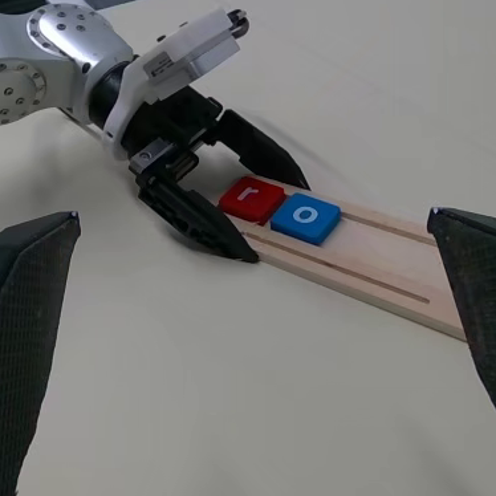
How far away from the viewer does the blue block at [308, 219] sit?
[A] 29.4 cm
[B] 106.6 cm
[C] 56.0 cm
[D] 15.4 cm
A
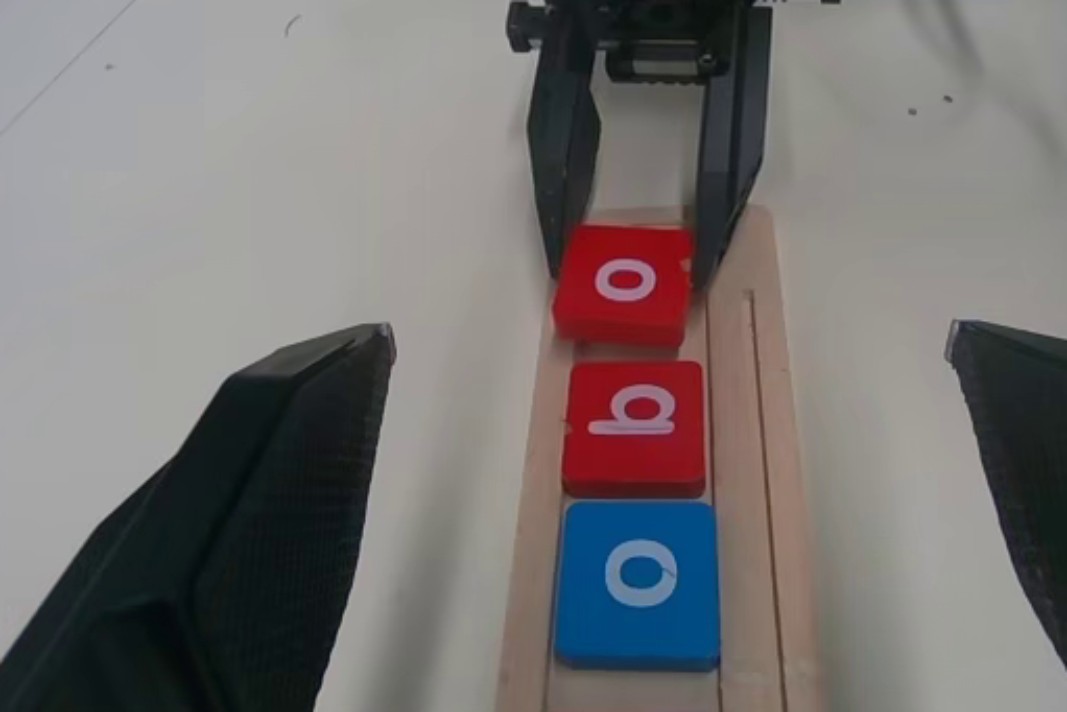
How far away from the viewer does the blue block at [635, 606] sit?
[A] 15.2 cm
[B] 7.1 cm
A
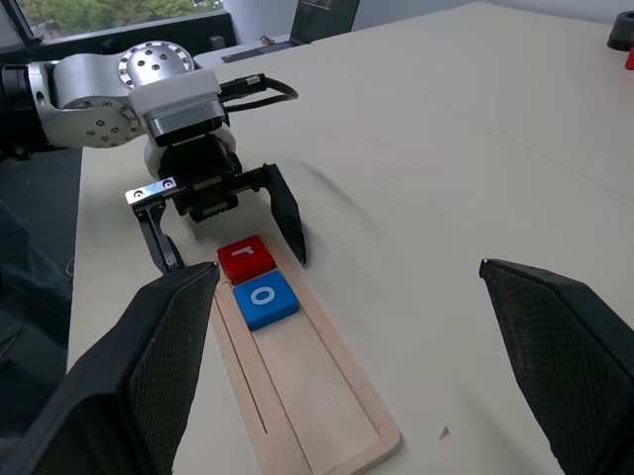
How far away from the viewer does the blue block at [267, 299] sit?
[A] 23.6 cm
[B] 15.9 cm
A
